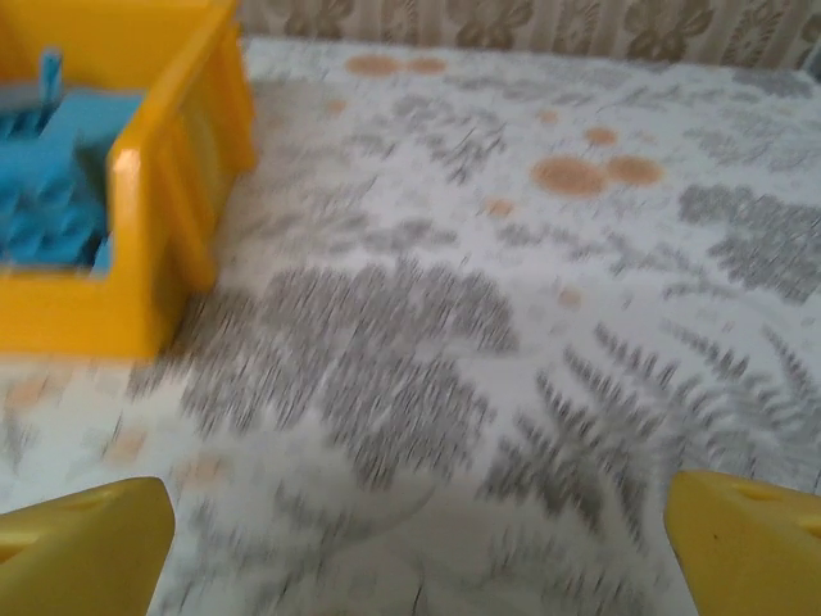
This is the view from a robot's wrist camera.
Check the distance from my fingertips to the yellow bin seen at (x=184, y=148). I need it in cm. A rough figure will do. Approximately 15 cm.
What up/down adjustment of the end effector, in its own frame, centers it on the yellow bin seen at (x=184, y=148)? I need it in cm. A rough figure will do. 5 cm up.
